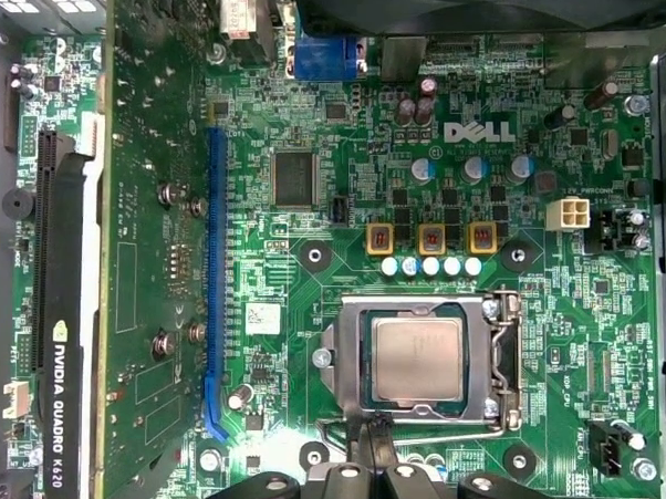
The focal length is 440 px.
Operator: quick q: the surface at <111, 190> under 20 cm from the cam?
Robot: Yes.
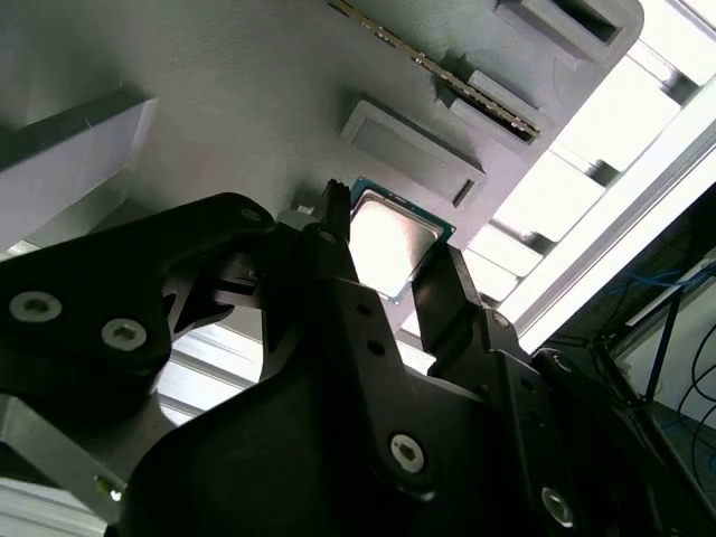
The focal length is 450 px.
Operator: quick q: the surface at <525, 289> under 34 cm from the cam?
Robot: Yes.
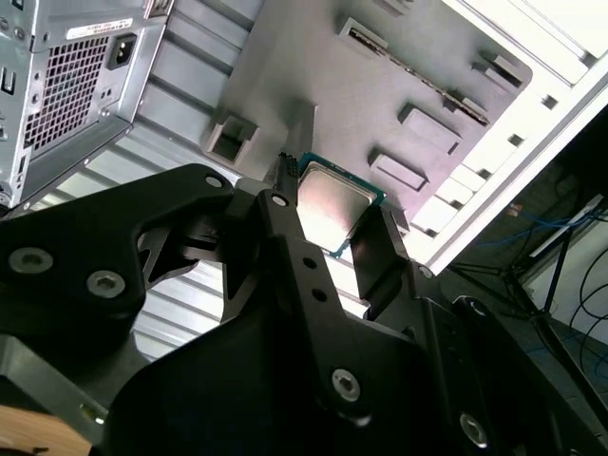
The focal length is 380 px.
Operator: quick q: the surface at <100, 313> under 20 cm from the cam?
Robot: Yes.
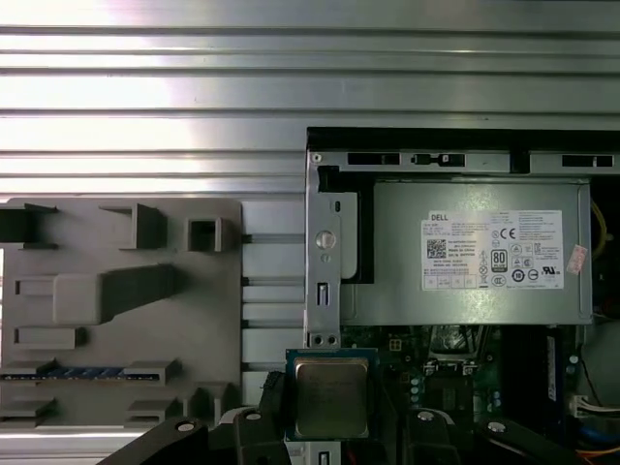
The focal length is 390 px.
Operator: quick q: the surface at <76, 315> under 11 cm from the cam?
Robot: No.
